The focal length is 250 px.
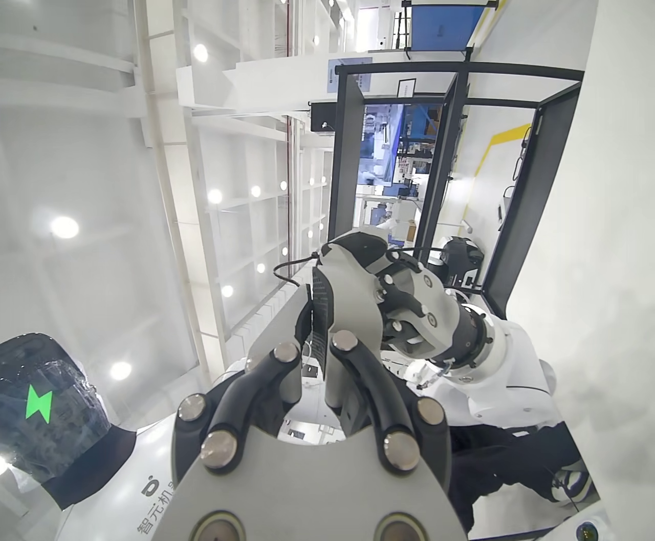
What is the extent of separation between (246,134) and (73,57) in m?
2.092

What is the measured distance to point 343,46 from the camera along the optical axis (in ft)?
14.024

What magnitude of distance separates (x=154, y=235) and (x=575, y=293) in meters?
3.447

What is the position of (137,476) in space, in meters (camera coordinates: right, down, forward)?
(-0.224, 0.255, 0.279)

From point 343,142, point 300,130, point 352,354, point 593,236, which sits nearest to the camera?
point 352,354

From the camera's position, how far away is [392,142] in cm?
336.0

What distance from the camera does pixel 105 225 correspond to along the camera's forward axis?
2373 millimetres

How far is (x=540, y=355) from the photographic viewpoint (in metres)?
0.370

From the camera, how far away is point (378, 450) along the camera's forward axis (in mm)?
57

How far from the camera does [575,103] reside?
0.614m

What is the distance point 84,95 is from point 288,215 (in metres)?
3.113

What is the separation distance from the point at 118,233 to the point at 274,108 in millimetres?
2447

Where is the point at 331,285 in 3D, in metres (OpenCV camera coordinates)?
(0.004, 0.009, 0.105)

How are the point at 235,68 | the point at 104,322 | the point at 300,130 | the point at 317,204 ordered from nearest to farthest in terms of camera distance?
1. the point at 104,322
2. the point at 235,68
3. the point at 300,130
4. the point at 317,204

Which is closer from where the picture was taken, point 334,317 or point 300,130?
point 334,317

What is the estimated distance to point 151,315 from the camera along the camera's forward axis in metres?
2.881

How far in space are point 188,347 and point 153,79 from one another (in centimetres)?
330.9

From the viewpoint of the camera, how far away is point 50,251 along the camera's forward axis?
1977 millimetres

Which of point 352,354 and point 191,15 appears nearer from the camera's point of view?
point 352,354

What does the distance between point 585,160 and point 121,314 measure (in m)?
3.452

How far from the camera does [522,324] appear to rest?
0.441m

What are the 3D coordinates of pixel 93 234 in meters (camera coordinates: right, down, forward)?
(-2.209, -0.307, 2.281)

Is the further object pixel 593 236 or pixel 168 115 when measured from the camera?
pixel 168 115
